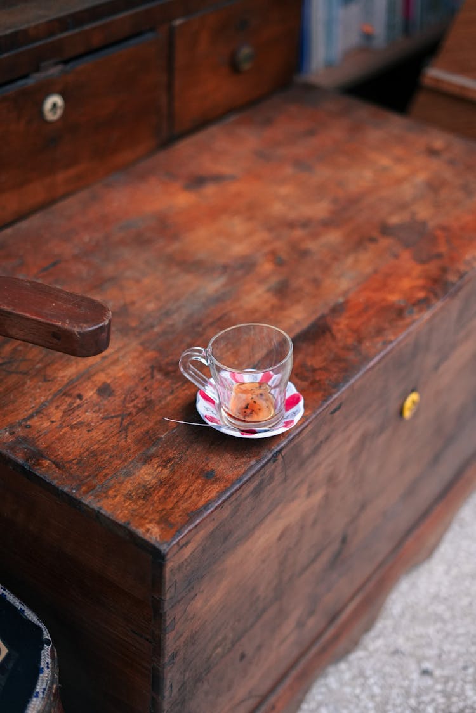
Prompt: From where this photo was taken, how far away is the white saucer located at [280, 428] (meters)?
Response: 1.20

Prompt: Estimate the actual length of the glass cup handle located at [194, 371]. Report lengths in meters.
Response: 0.05

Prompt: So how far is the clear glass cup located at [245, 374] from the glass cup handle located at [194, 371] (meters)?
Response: 0.05

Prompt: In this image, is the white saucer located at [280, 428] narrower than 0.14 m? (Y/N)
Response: Y

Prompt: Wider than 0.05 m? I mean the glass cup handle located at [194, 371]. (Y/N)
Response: N

